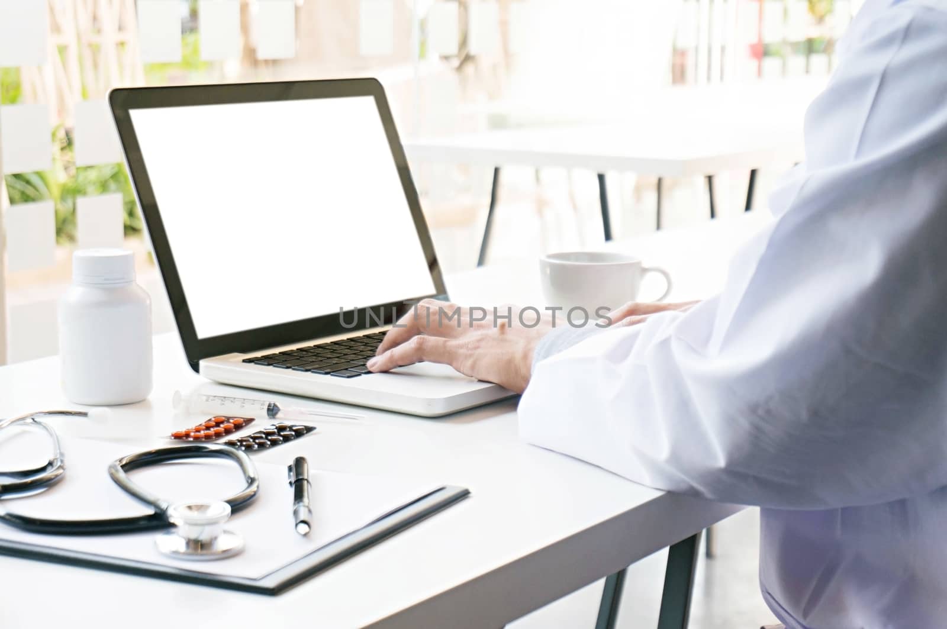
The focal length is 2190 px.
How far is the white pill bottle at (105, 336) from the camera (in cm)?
131.5
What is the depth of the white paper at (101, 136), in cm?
303.0
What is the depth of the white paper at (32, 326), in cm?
311.1
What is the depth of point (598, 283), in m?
1.54
